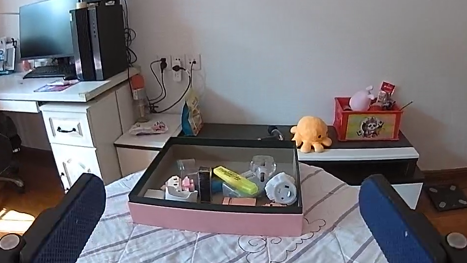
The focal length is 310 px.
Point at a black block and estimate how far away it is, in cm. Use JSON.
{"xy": [205, 184], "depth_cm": 49.6}
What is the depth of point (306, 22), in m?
1.514
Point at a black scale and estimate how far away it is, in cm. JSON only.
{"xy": [448, 198], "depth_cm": 138.4}
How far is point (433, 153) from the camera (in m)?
1.574
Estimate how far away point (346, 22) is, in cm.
148.0
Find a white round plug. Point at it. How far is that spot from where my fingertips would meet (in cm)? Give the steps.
Where the fingertips would meet: at (232, 175), depth ≈ 12.9 cm
White round plug: at (281, 188), depth ≈ 47.9 cm
Forward = object depth − fingertip depth = 47.9 − 12.9 = 35.0 cm
Right of the fingertips ≈ 8.4 cm
Down from the fingertips ≈ 12.2 cm
Straight-line distance = √(forward² + right² + down²) = √(35.0² + 8.4² + 12.2²) = 38.0 cm
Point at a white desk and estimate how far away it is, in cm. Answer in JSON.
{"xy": [49, 94], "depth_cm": 125.8}
